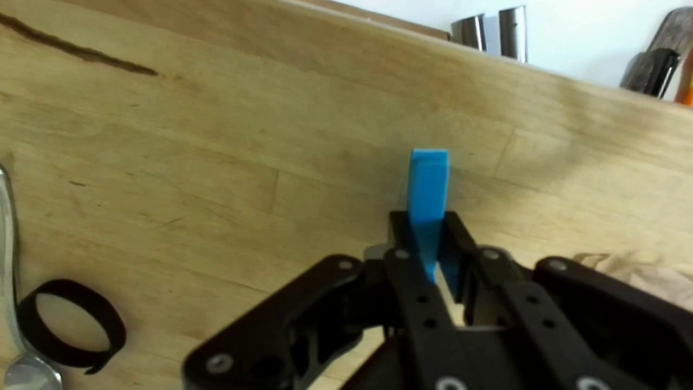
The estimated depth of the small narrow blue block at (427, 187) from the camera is 15 centimetres.
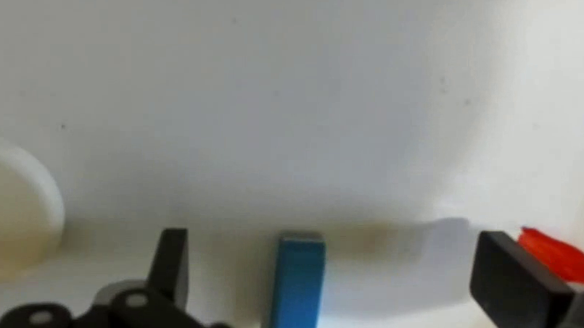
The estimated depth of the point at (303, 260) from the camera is 16 centimetres.
